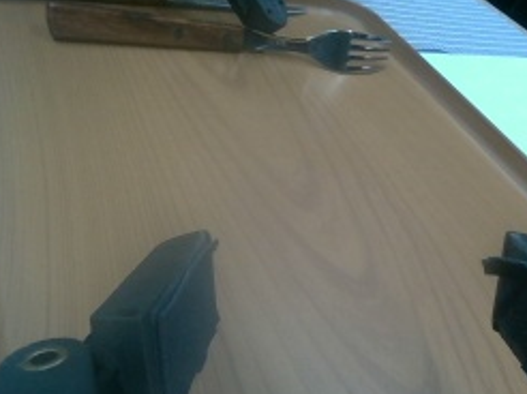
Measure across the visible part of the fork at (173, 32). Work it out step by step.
True span ≈ 20.8 cm
Endpoints: (48, 18), (387, 56)
Span in the image = √((387 − 48)² + (56 − 18)²) = 341 px
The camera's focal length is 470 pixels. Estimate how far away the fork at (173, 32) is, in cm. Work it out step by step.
Distance = focal length × true span / span in the image = 470 × 20.8 / 341 = 28.7 cm
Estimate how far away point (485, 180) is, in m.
0.26
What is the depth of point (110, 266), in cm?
15.5
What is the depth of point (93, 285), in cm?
14.9
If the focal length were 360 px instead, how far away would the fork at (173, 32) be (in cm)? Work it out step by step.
Distance = focal length × true span / span in the image = 360 × 20.8 / 341 = 22.0 cm
